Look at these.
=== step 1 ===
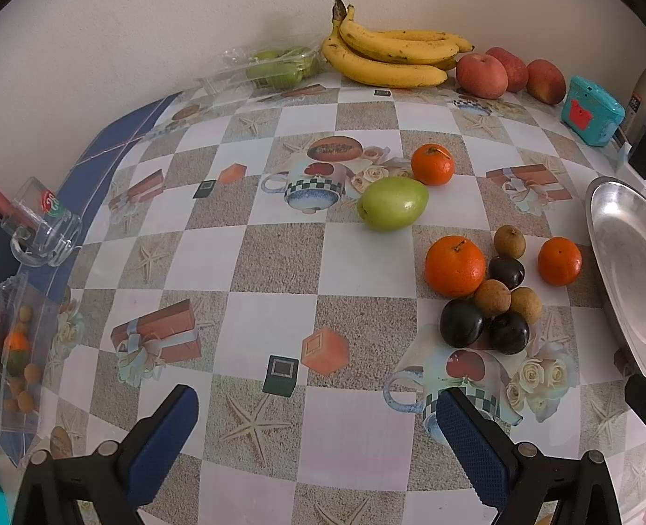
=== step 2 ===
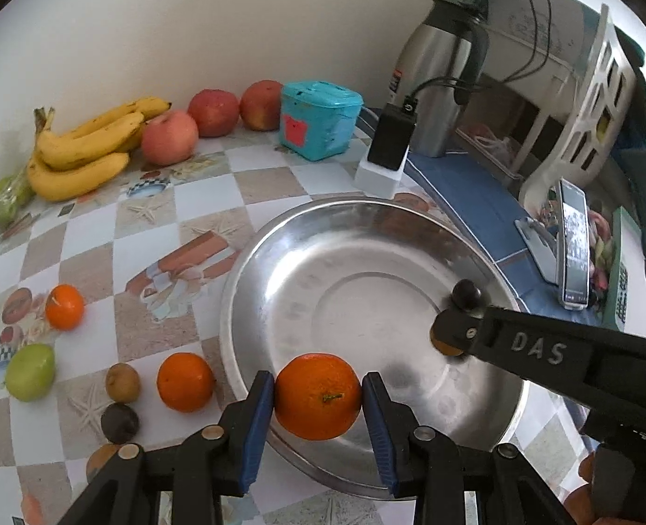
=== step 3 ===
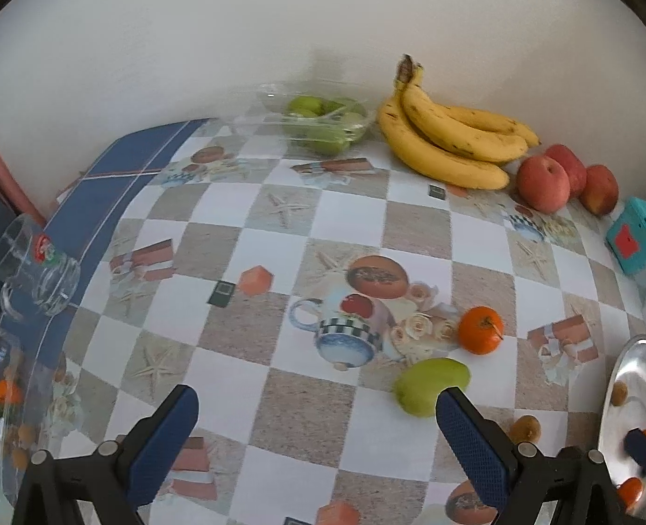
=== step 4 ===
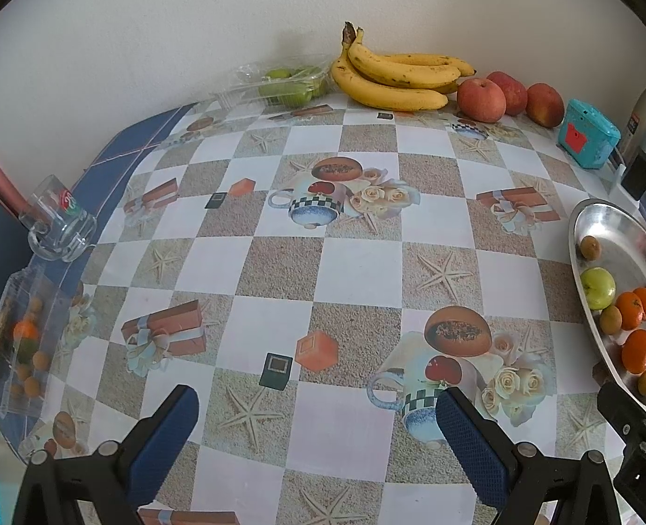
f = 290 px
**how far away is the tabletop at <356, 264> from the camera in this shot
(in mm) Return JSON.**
{"answer_mm": 232}

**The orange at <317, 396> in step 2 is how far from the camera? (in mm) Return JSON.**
{"answer_mm": 105}

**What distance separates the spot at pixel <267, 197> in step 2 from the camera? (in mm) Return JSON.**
{"answer_mm": 283}

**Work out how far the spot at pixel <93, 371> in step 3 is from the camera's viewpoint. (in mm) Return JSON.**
{"answer_mm": 199}

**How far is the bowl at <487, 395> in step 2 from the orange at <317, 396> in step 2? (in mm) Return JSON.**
{"answer_mm": 159}

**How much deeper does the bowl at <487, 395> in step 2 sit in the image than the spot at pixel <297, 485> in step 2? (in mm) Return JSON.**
{"answer_mm": 47}

